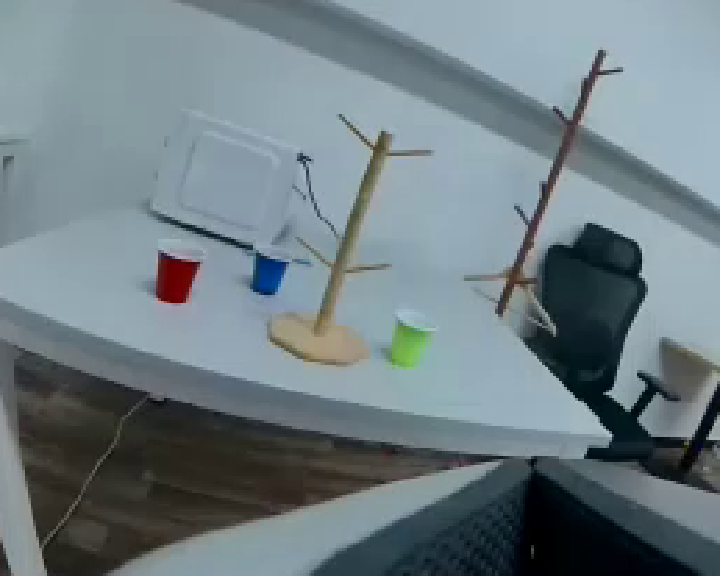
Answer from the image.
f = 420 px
The distance between the camera and the spot at (554,240) comes out to 1.6 metres.
The spot at (234,346) appears at a camera distance of 0.6 metres.
The image puts the spot at (243,282) at a depth of 0.8 metres.
The spot at (376,363) is at a depth of 0.7 metres.
The spot at (565,218) has a depth from the camera of 1.6 metres.
Along the camera's viewing axis, the spot at (373,454) is 1.7 metres out.
From the viewpoint of this photo, the spot at (309,218) is 1.6 metres away.
